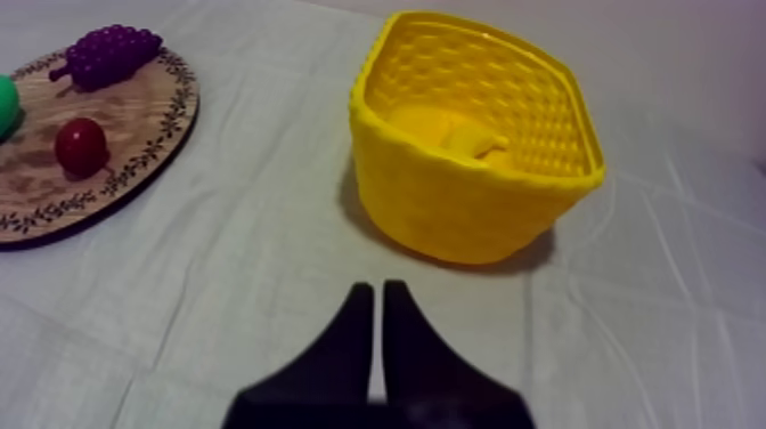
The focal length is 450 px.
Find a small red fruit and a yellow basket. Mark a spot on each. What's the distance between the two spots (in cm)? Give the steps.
Small red fruit: pixel (81, 137), depth: about 28.5 cm
Yellow basket: pixel (464, 205), depth: about 27.1 cm
Offset in the image plane: about 29.8 cm
Depth offset = 28.5 - 27.1 = 1.4 cm
Straight-line distance = sqrt(offset in the image plane^2 + depth offset^2) = sqrt(29.8^2 + 1.4^2) = 29.8 cm
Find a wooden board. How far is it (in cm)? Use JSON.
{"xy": [141, 108], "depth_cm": 37.0}
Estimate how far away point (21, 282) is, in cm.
23.5
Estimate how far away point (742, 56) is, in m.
0.520
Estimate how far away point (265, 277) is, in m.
0.292
